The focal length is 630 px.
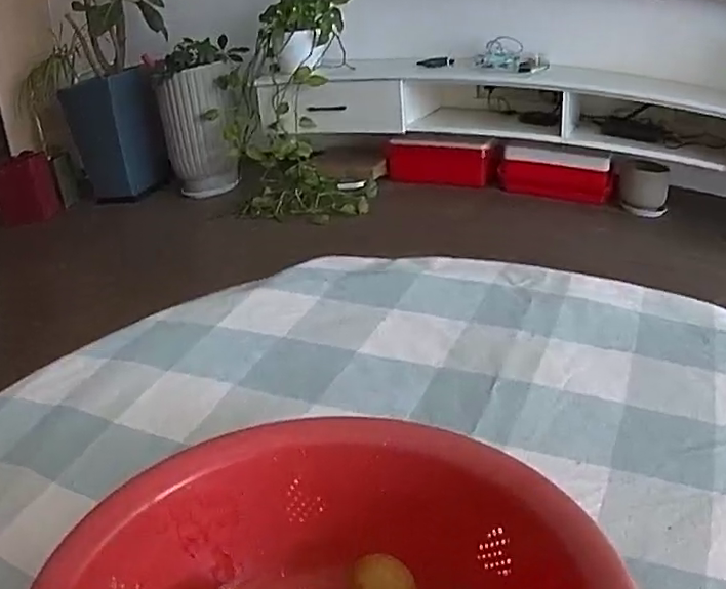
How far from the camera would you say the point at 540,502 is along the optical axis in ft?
0.64

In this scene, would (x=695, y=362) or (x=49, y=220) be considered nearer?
(x=695, y=362)

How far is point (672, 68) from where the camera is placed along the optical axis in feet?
5.91

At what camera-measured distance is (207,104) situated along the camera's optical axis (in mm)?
2146

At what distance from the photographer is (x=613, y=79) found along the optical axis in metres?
1.78

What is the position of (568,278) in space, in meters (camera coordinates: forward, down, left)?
(0.451, -0.017, -0.150)

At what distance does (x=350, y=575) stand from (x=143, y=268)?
176.6 centimetres

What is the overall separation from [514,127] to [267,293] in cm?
165.0

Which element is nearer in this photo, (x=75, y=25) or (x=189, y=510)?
(x=189, y=510)

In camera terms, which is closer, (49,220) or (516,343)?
(516,343)

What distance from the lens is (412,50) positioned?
212.6cm

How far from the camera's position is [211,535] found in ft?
0.74

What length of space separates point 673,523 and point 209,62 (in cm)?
221.1

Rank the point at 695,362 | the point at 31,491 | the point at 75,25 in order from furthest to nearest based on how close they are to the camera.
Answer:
1. the point at 75,25
2. the point at 695,362
3. the point at 31,491

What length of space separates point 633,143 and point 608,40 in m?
0.41

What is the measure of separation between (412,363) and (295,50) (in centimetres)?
187.5

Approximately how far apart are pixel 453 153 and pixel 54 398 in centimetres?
182.4

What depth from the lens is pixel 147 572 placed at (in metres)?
0.21

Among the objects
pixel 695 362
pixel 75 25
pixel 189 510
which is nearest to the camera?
pixel 189 510

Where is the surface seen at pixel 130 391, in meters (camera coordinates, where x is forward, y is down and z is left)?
(0.369, 0.053, 0.144)

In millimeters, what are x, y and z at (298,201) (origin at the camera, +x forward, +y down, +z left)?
(2020, -307, 205)

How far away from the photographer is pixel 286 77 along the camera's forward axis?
6.662ft

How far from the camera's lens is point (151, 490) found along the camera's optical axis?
0.22m
